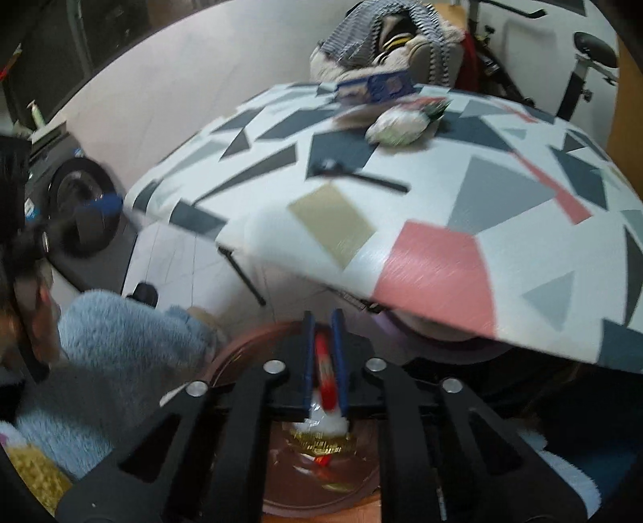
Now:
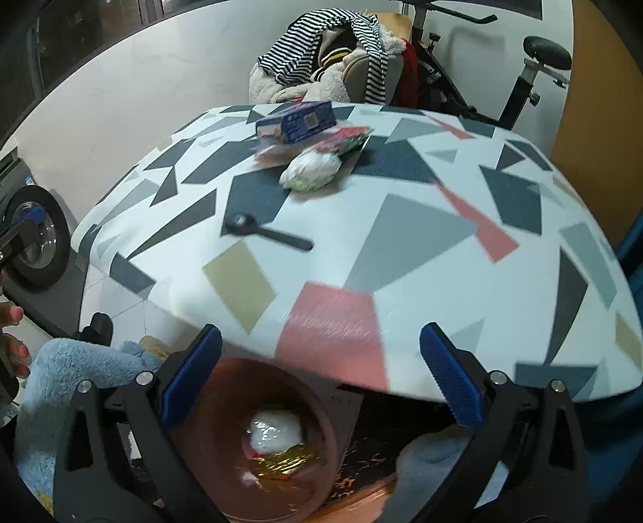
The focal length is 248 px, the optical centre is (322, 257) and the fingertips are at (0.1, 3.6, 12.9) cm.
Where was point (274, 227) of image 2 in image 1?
[366, 172]
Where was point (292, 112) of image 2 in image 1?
[376, 74]
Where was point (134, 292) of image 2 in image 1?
[200, 233]
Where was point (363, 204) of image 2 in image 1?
[451, 161]
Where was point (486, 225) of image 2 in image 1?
[563, 193]
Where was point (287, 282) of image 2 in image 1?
[386, 219]
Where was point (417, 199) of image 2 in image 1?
[499, 163]
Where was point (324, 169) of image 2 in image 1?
[413, 124]
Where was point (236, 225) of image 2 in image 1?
[324, 168]
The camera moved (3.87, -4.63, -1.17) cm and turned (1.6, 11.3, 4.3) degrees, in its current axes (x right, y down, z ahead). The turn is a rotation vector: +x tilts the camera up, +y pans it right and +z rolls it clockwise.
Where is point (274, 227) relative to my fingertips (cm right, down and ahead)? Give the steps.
Match in image 1: (366, 172)
Lens distortion: too large to triangulate
Depth by eye ≈ 24.6 cm
Right of the camera = (x - centre x) × depth / focal length = (274 - 322) × 24.6 / 248 = -4.8 cm
Down from the camera = (y - centre y) × depth / focal length = (227 - 257) × 24.6 / 248 = -3.0 cm
Offset = (right, down, depth) - fingertips = (-4.8, -3.0, 24.6) - (0.1, 3.6, 12.9) = (-4.9, -6.6, 11.7) cm
Is that point where the fingertips would close? no
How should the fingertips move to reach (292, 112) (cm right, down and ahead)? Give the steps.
Match in image 1: (376, 74)
Lens distortion: too large to triangulate
Depth by eye ≈ 26.8 cm
Right of the camera ≈ -3.6 cm
Down from the camera ≈ -18.0 cm
Offset = (right, down, depth) - fingertips = (-3.6, -18.0, 26.8) - (0.1, 3.6, 12.9) = (-3.7, -21.6, 13.9) cm
Is that point where the fingertips would close? no
